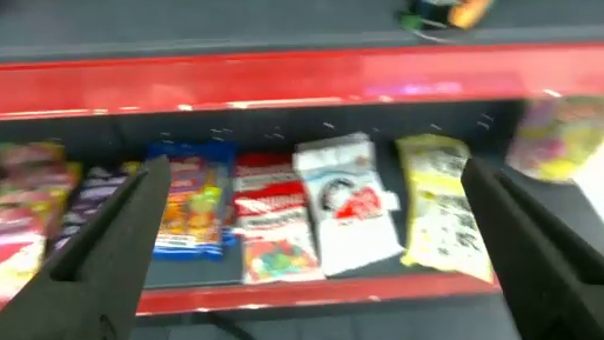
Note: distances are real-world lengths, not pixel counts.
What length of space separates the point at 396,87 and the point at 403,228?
16.12 inches

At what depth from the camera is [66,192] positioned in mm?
687

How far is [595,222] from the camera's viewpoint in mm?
707

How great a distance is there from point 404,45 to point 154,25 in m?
0.196

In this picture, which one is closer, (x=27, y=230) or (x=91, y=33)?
(x=91, y=33)

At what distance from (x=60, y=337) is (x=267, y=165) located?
0.679 metres

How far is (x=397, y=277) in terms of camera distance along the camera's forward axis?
2.037ft

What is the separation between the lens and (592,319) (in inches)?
2.80

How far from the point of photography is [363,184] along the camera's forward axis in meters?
0.680

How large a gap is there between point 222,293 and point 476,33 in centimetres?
49.3

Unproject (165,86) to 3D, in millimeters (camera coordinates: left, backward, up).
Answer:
(103, -290, 62)

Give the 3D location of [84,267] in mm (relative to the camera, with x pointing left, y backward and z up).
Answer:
(45, -78, -20)

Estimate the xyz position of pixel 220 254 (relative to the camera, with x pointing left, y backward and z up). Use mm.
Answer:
(131, -614, -136)

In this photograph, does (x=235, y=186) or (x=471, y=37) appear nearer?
(x=471, y=37)

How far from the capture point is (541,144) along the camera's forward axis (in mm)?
726

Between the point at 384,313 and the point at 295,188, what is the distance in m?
0.503

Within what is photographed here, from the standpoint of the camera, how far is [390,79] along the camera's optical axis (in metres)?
0.304

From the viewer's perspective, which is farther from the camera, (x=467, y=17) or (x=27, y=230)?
(x=27, y=230)

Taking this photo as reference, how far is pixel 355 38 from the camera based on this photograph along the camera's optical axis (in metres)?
0.295

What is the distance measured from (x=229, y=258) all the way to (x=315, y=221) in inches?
6.06

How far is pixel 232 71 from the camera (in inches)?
11.38
